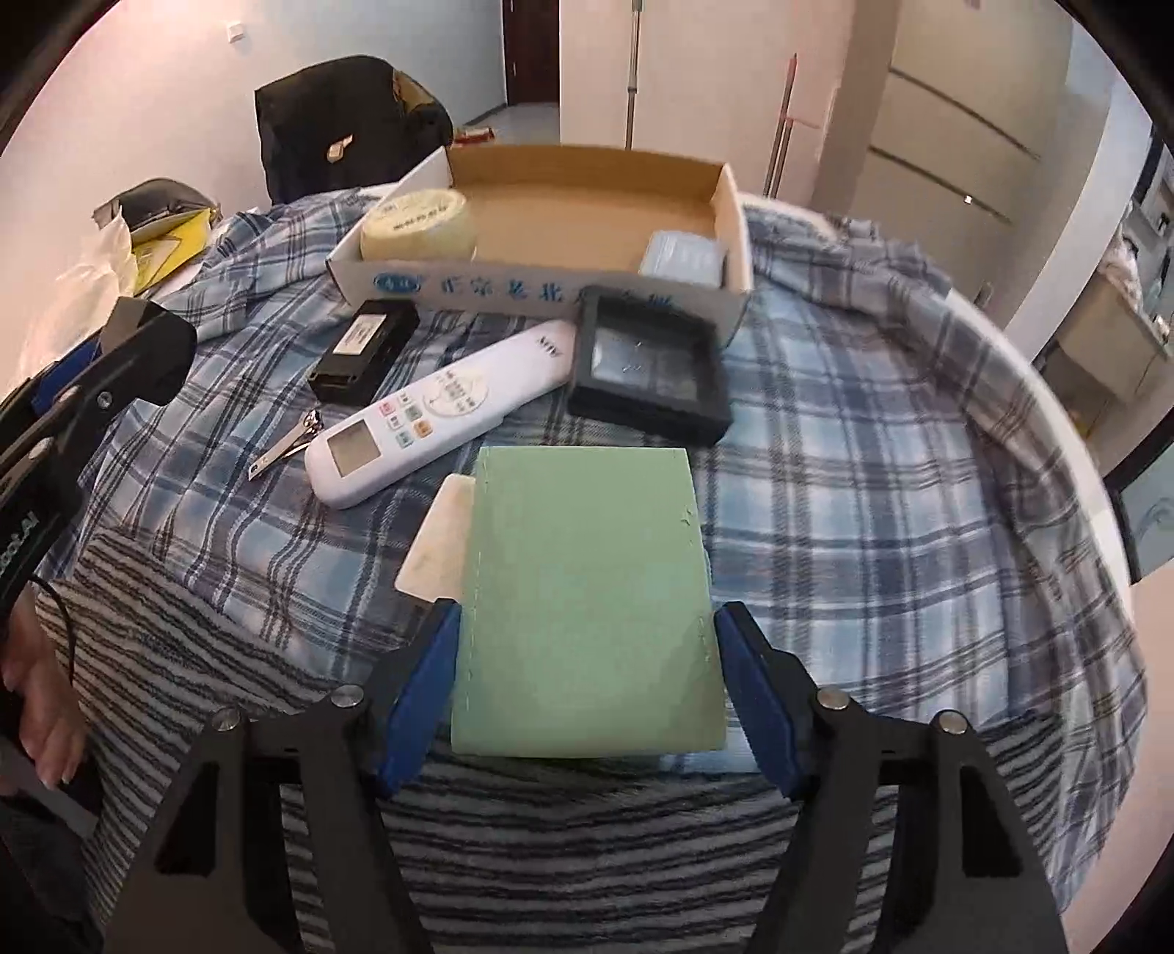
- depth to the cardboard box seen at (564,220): 0.286 m
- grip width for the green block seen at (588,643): 0.065 m
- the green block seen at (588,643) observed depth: 0.109 m
